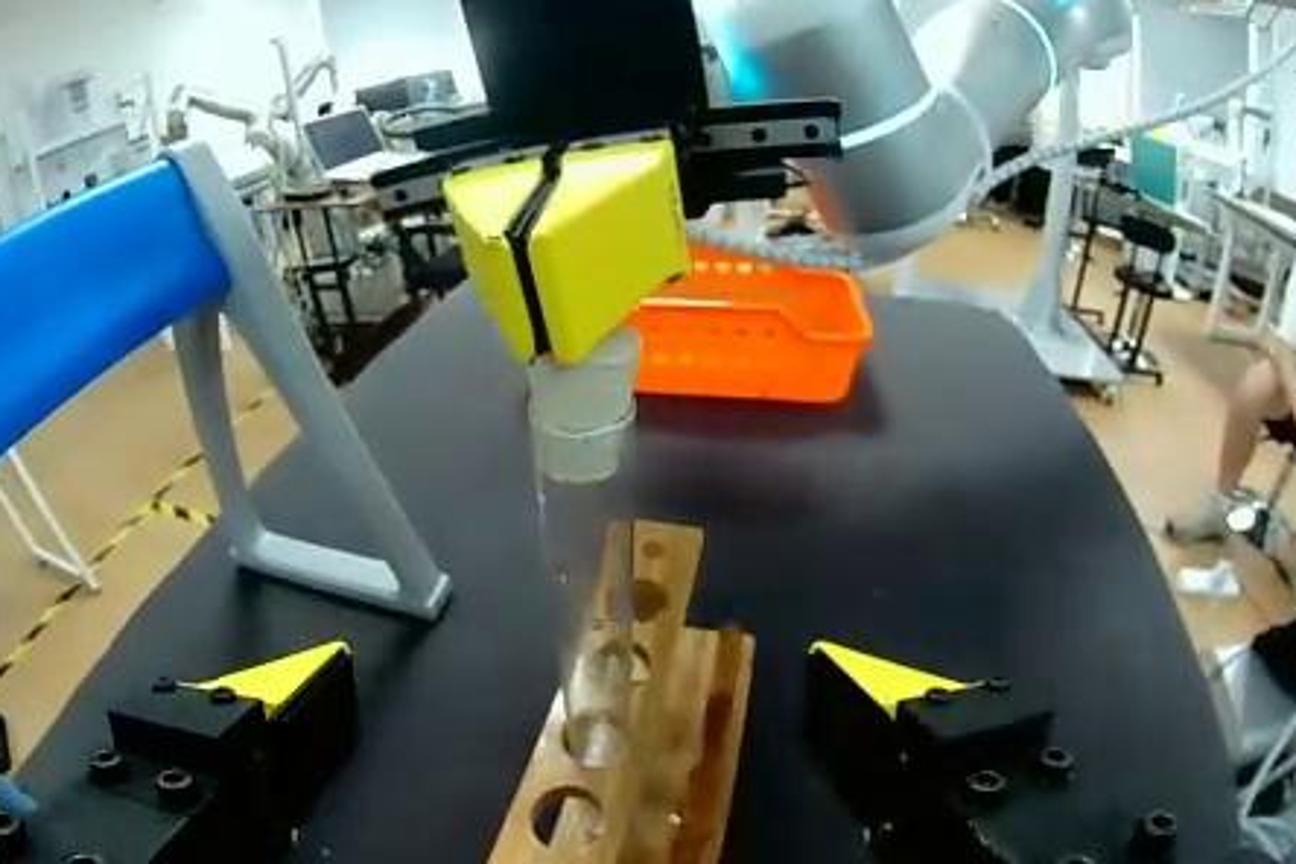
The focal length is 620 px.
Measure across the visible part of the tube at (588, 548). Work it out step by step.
Real size ≈ 1.8 cm
Endpoints: (544, 548), (631, 548)
Size in pixels = 631 − 544 = 87 px
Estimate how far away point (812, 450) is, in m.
0.431
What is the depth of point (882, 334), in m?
0.570
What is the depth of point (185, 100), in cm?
193.3
